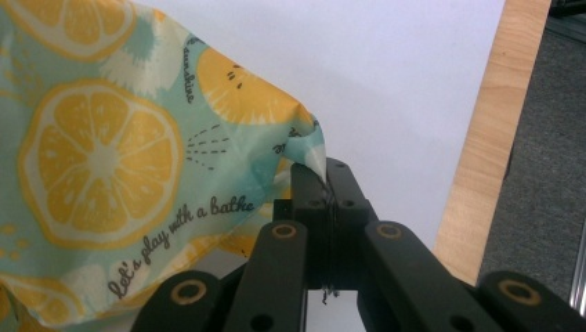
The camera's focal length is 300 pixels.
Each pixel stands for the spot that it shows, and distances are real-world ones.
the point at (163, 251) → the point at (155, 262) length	5 millimeters.
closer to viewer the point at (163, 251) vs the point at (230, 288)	The point at (230, 288).
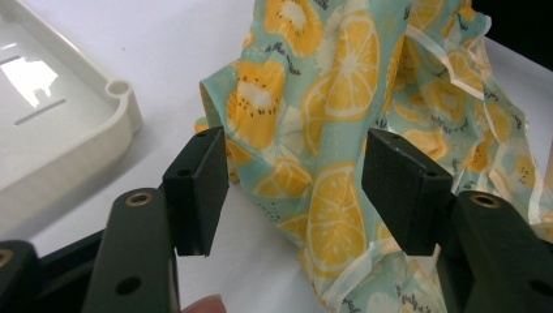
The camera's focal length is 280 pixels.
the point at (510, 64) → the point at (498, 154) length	202 millimeters.
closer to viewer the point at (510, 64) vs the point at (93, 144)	The point at (93, 144).
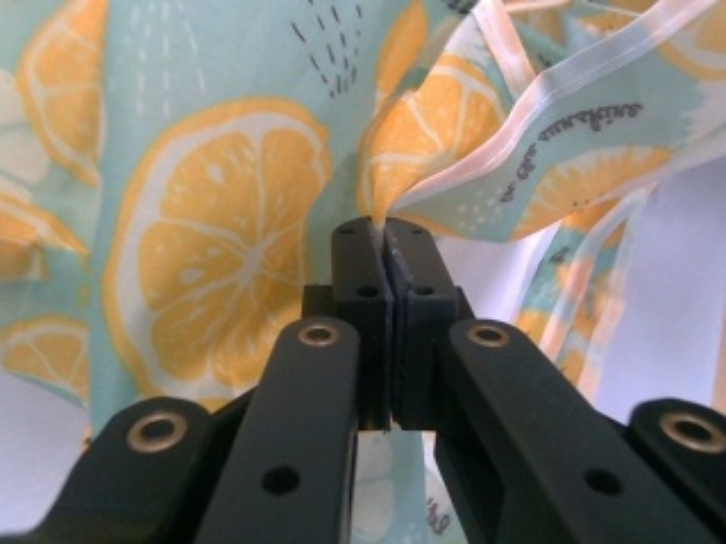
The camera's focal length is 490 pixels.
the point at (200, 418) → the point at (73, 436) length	116 millimeters.
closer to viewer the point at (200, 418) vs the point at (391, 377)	The point at (200, 418).
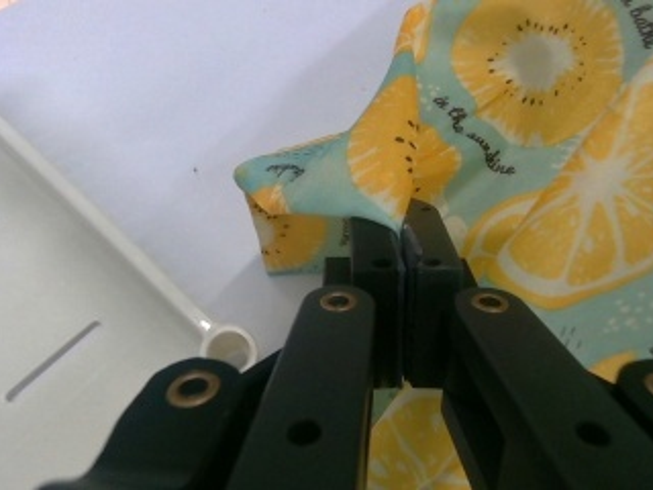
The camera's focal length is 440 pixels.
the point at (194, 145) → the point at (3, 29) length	112 millimeters.
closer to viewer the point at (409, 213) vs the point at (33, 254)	The point at (409, 213).
